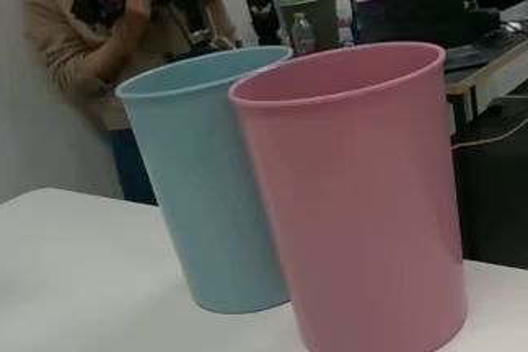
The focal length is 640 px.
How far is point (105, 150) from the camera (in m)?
1.720
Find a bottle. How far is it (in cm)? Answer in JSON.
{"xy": [300, 25], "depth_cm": 158.1}
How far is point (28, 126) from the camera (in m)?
1.563
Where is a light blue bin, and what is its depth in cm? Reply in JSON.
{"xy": [196, 160], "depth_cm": 53.6}
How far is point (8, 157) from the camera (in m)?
1.522
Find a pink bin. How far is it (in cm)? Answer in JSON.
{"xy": [357, 178], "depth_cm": 43.0}
